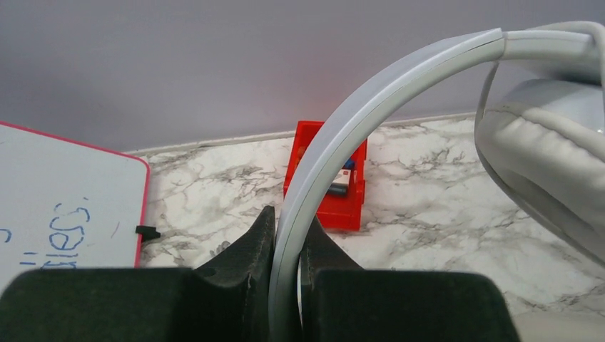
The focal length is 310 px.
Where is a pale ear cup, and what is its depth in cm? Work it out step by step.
Position in the image: (541, 151)
Edge pixels: (528, 213), (586, 127)
Size in the image = sqrt((586 - 528)^2 + (213 - 127)^2) = 104 px
Actual size: about 3.4 cm
Depth = focal length * actual size / size in the image = 310 * 3.4 / 104 = 10.1 cm
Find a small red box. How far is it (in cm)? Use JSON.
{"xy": [339, 211], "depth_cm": 52.4}
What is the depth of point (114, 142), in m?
0.66
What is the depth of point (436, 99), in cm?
59.6
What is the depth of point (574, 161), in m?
0.09
